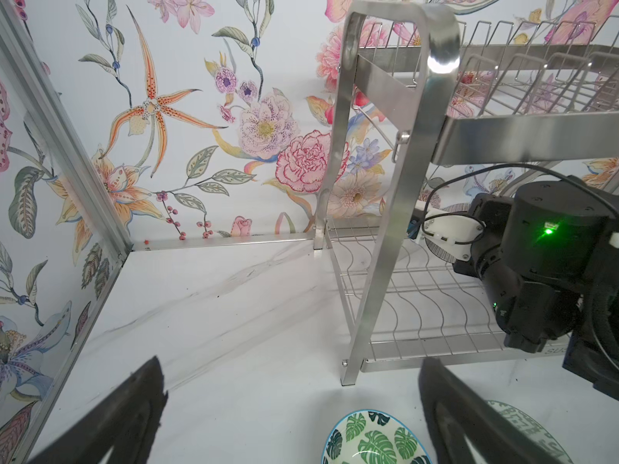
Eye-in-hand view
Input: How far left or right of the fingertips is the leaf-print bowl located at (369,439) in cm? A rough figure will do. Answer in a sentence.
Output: With respect to the gripper tips, the lateral displacement of the leaf-print bowl located at (369,439) is 10 cm to the right.
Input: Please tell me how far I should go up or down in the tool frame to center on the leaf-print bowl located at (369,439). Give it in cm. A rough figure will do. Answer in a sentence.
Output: The gripper's vertical error to the leaf-print bowl located at (369,439), expressed in its own frame, is 27 cm down.
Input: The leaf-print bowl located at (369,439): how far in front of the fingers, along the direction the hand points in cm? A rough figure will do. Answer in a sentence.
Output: The axial distance from the jaws to the leaf-print bowl located at (369,439) is 11 cm.
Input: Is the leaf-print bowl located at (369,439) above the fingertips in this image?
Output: No.
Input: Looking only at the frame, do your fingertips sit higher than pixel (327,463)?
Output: Yes.
